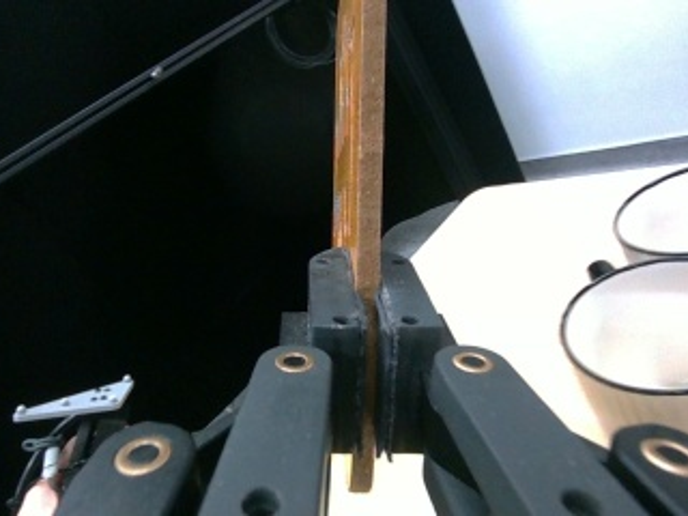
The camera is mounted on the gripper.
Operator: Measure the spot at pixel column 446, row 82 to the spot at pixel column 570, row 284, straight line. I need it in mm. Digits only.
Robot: 1221
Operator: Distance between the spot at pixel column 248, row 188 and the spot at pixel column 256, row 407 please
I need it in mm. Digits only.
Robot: 1347
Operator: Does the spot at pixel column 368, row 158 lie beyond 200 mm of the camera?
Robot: No.
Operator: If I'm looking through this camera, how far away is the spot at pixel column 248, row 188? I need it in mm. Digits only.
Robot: 1360
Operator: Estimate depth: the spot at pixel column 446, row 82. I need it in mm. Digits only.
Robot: 1484
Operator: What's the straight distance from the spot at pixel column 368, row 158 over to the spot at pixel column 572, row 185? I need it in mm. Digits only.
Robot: 526
